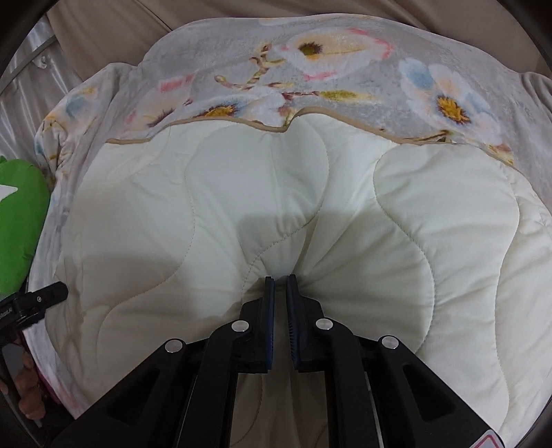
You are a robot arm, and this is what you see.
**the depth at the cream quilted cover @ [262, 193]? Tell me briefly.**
Roughly 14.3 centimeters.

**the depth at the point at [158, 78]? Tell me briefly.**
Roughly 31.2 centimeters.

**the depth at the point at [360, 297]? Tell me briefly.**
Roughly 10.9 centimeters.

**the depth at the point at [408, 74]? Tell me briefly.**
Roughly 18.7 centimeters.

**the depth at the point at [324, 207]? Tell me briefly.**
Roughly 13.1 centimeters.

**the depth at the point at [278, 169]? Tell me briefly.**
Roughly 14.5 centimeters.

